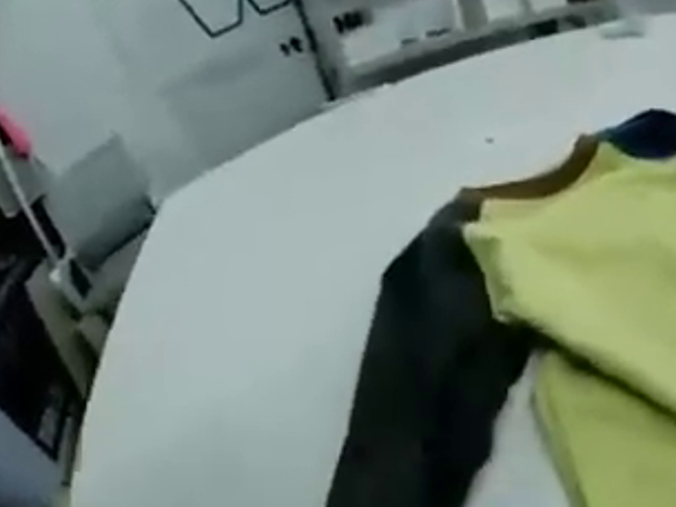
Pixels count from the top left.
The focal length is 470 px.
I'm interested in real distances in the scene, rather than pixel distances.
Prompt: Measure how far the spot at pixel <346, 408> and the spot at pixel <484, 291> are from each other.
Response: 9.9 centimeters

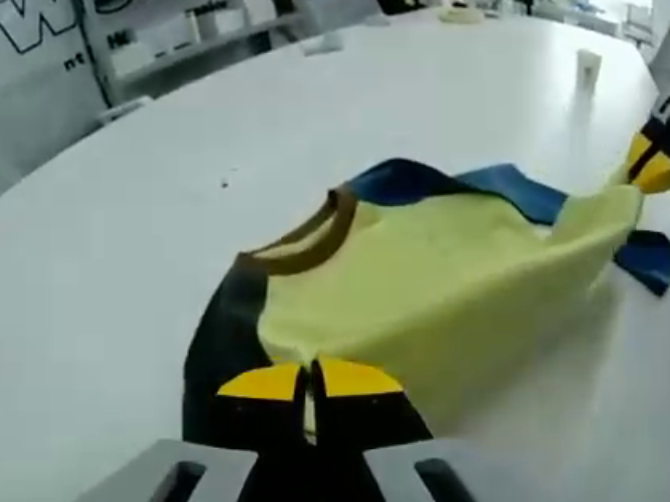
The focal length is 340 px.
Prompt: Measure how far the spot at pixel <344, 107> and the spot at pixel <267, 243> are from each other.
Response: 33.1 centimeters

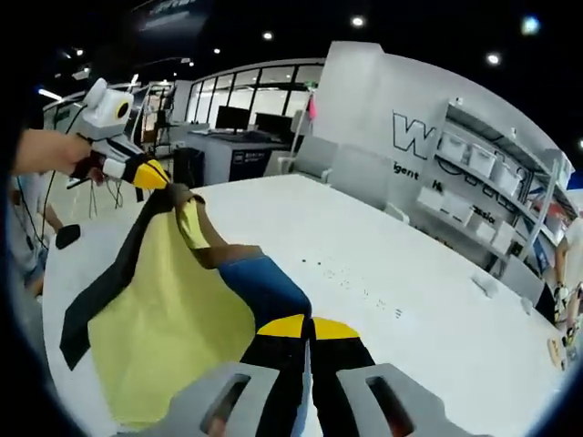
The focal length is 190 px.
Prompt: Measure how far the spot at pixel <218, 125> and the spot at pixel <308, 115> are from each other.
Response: 129.6 centimeters

